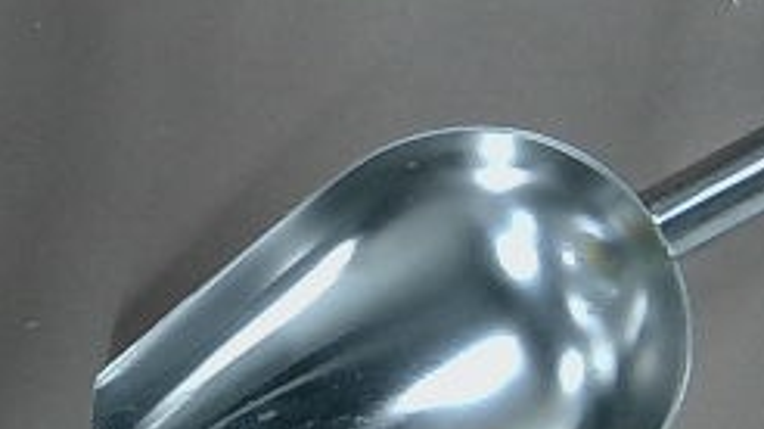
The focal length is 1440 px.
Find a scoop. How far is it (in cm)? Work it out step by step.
Pixel: (448, 355)
Edges: (474, 128), (673, 413)
Apparent span = √((673 − 474)² + (413 − 128)²) = 348 px
Physical span ≈ 8.2 cm
Depth = focal length × physical span / apparent span = 1440 × 8.2 / 348 = 33.9 cm
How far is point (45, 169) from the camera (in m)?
0.372
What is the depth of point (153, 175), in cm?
37.2
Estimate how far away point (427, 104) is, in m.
0.375
